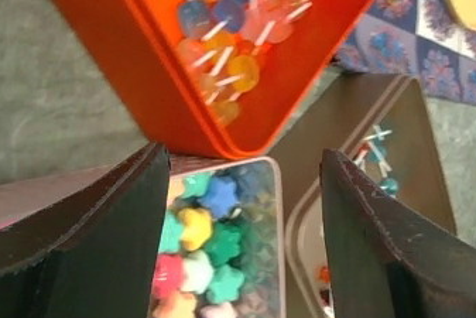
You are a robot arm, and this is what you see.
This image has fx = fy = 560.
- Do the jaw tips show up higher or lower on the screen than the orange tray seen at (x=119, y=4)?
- Lower.
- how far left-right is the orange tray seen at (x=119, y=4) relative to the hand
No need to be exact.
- Left by 5cm.
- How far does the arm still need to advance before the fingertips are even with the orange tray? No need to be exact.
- 9cm.
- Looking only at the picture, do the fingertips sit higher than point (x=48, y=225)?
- Yes.
